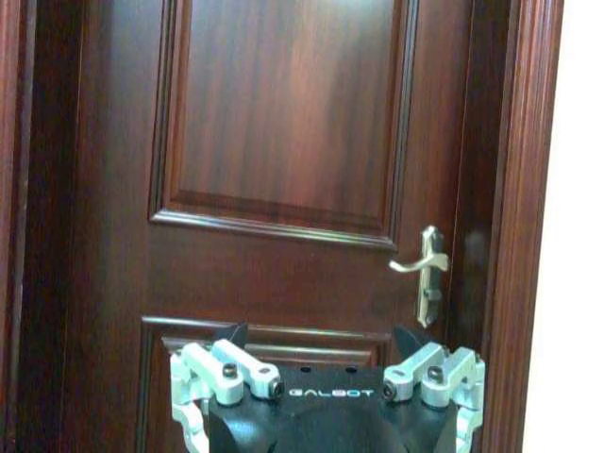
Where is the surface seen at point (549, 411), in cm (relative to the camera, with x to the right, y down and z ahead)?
(41.3, 23.2, 52.0)

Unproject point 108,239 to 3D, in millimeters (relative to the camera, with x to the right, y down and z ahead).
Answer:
(-324, 11, 496)

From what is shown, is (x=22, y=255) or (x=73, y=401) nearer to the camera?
(x=22, y=255)

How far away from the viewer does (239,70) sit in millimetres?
529

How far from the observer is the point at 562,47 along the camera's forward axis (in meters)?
0.519

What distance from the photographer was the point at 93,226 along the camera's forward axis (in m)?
0.492

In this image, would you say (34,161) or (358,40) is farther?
(358,40)

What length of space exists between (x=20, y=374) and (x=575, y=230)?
85.9cm

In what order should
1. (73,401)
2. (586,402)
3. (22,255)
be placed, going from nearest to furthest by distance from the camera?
(22,255), (73,401), (586,402)

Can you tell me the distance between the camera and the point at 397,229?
570mm

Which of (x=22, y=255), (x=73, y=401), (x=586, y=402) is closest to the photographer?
(x=22, y=255)

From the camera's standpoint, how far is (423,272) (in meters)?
0.569

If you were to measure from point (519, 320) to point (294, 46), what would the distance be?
50.4 centimetres

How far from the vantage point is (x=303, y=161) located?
545 mm

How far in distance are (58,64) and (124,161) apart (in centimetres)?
12.6

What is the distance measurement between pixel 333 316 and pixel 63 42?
1.723 feet

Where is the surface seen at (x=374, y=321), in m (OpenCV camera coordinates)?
(0.124, 0.125, 0.564)

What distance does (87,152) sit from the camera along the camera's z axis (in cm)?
48.8

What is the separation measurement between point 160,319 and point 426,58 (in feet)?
1.942

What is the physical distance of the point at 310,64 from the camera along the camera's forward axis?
21.57 inches

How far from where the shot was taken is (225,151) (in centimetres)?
52.5

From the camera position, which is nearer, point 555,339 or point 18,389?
point 18,389

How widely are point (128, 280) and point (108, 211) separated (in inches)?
3.55
